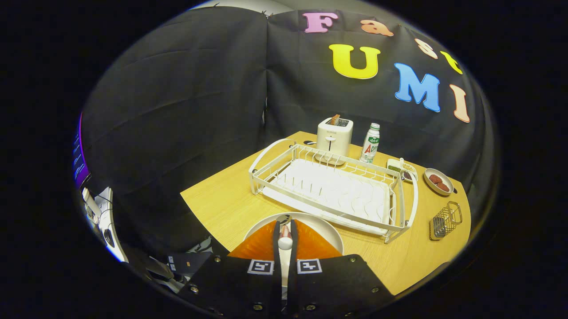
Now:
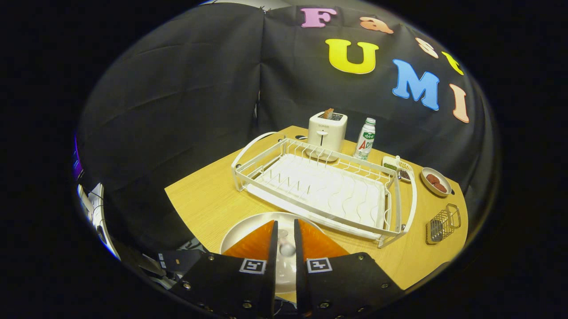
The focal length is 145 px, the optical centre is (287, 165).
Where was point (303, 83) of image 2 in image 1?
[309, 90]
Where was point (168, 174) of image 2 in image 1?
[183, 179]
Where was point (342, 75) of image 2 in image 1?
[346, 81]
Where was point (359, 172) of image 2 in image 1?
[365, 174]
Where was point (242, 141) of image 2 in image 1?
[251, 146]
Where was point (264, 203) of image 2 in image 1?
[279, 205]
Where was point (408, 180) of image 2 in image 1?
[410, 181]
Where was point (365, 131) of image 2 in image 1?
[370, 136]
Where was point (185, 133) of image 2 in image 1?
[196, 139]
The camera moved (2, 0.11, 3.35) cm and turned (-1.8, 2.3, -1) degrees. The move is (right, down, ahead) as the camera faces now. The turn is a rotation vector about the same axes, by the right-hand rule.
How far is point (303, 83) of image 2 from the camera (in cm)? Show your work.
Match in image 1: (309, 90)
Lens distortion: too large to triangulate
Estimated depth ≈ 78.7 cm
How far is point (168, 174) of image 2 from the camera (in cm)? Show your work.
Match in image 1: (183, 179)
Lens distortion: too large to triangulate
Estimated depth ≈ 62.8 cm
